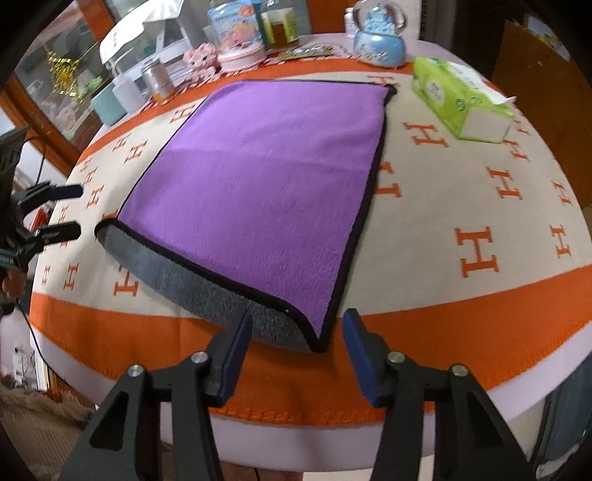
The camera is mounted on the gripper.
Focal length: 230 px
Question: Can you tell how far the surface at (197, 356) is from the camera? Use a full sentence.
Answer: The distance from the camera to the surface at (197, 356) is 7.4 centimeters.

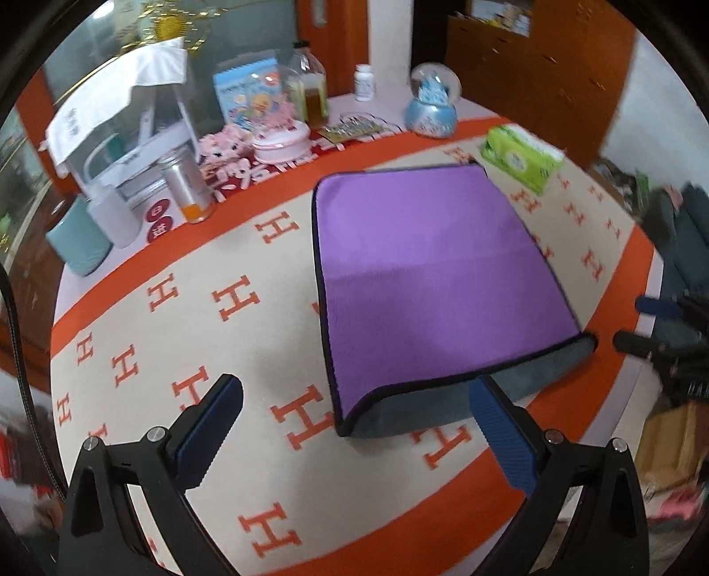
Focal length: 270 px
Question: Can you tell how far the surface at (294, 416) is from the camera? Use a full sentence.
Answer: The distance from the camera to the surface at (294, 416) is 21.8 centimeters.

